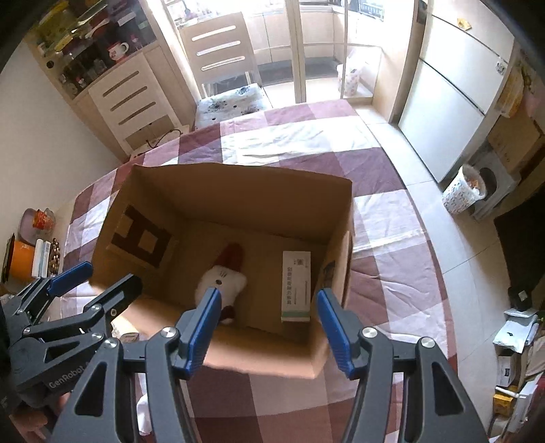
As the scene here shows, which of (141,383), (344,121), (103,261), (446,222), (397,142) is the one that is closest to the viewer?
(103,261)

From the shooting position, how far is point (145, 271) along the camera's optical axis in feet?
0.792

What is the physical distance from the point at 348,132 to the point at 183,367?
0.459 meters

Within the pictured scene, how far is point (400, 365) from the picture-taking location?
62mm

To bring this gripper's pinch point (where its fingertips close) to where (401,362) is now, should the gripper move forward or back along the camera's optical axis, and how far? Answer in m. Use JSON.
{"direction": "back", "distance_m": 0.068}

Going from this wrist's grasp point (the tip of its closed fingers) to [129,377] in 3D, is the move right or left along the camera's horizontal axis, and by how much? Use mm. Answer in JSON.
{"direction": "left", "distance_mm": 62}

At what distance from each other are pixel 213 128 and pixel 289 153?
180mm

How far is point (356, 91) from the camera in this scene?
129.6 cm

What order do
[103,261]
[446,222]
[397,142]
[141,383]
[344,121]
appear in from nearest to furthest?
1. [103,261]
2. [141,383]
3. [344,121]
4. [446,222]
5. [397,142]

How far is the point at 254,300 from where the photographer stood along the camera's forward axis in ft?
0.866

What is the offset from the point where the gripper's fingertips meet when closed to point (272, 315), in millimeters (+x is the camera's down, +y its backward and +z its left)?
(66, -127, -1)

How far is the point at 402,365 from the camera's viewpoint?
0.062 m

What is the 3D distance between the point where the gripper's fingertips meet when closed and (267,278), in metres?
0.144

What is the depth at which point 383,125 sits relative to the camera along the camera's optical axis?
1.239m

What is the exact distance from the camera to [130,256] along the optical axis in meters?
0.216

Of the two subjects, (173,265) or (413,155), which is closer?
(173,265)

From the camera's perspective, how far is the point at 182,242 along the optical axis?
297 mm

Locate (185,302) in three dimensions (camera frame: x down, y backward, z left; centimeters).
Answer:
(9.5, -26.7, 12.1)

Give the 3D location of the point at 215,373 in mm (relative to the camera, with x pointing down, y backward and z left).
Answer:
(204, -250, 82)

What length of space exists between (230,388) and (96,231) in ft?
1.247

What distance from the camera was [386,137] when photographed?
1.209m

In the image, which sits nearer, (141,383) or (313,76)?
(141,383)

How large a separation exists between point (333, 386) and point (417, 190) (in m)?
1.264

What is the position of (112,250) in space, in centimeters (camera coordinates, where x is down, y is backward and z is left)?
(1.7, -18.8, 18.2)

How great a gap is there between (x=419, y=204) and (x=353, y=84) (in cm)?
106.8

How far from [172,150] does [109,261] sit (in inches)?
11.17
